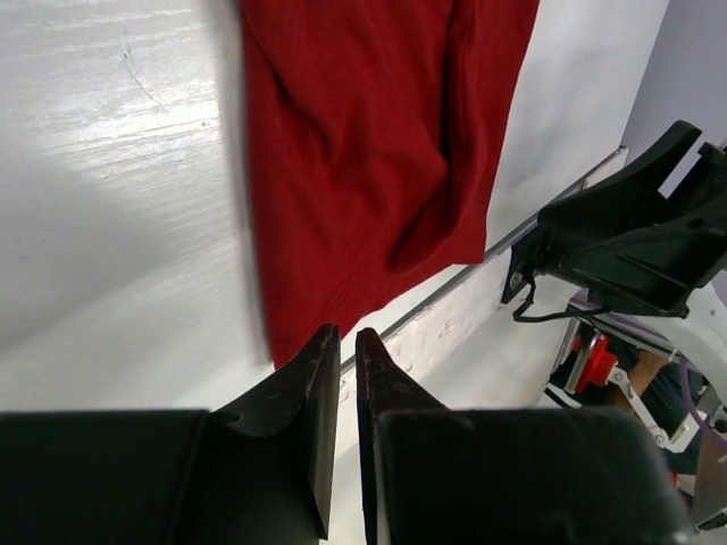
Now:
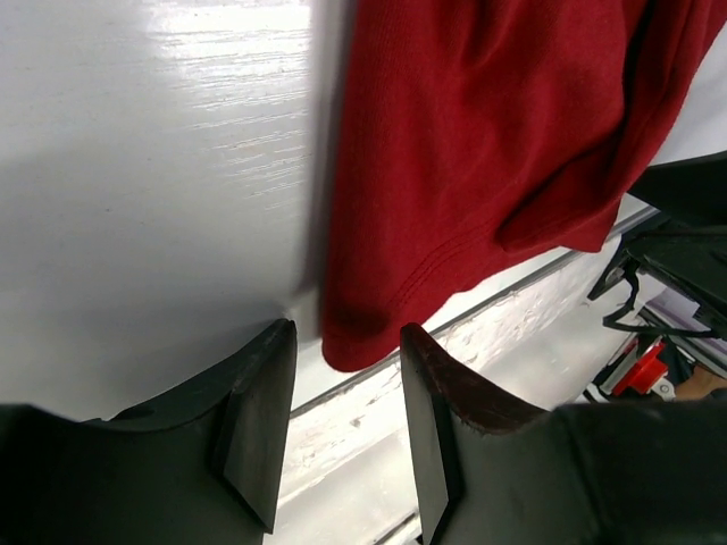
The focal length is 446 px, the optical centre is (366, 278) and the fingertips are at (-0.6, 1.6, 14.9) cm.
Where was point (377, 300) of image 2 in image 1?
[305, 323]
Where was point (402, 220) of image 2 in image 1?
[308, 264]
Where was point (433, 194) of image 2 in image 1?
[328, 244]
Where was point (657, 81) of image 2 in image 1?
[461, 146]
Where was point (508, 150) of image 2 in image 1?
[373, 206]
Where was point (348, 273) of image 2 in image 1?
[279, 306]
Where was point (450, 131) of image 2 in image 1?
[327, 203]
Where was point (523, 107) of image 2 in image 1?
[371, 179]
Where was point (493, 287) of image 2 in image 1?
[405, 304]
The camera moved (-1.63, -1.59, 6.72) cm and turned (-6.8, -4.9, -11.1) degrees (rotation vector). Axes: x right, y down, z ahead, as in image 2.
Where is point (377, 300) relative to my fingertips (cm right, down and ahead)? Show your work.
Match in image 1: (305, 323)
Lens distortion: small
Corrected for the turn = (305, 323) rotated by (6.8, 4.9, 11.1) degrees = (341, 261)
Shift in y = 261 - 300 = -39 px
Pixels from centre = 261 - 278 = -17 px
Depth = (focal length * move down - pixels from centre * move ahead) / shift = (446 * (-1.59) - (-17) * 6.72) / (-39) = (-709.14 - (-114.24)) / (-39) = -594.9 / (-39) = 15.3 cm
Right of the camera = (x - centre x) * depth / focal length = (377 - 366) * 15.3 / 446 = 0.4 cm
Down from the camera = (y - centre y) * depth / focal length = (300 - 278) * 15.3 / 446 = 0.8 cm
Offset = (right, down, depth) - fingertips = (0.4, 0.8, 15.3) - (-0.6, 1.6, 14.9) = (1.0, -0.8, 0.4) cm
Would closing now pinch that exact spot? maybe
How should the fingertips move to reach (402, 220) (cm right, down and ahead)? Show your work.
Match in image 1: (308, 264)
Lens distortion: small
Corrected for the turn = (308, 264) rotated by (6.8, 4.9, 11.1) degrees = (355, 204)
Shift in x = 355 - 402 = -47 px
Pixels from centre = 355 - 366 = -11 px
Depth = (focal length * move right - pixels from centre * move ahead) / shift = (446 * (-1.63) - (-11) * 6.72) / (-47) = (-726.98 - (-73.92)) / (-47) = -653.06 / (-47) = 13.9 cm
Right of the camera = (x - centre x) * depth / focal length = (402 - 366) * 13.9 / 446 = 1.1 cm
Down from the camera = (y - centre y) * depth / focal length = (220 - 278) * 13.9 / 446 = -1.8 cm
Offset = (right, down, depth) - fingertips = (1.1, -1.8, 13.9) - (-0.6, 1.6, 14.9) = (1.7, -3.4, -1.0) cm
Would closing now pinch that exact spot? no
